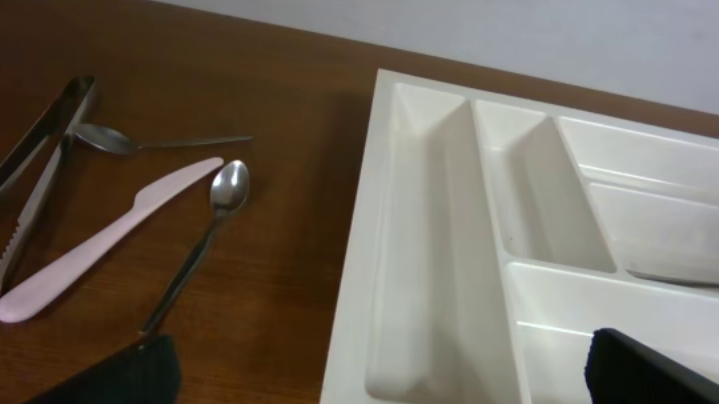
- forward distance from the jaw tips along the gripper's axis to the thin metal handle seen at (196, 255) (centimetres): 16.3
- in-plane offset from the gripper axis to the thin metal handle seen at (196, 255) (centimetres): 12.2 to the left and 8.1 down
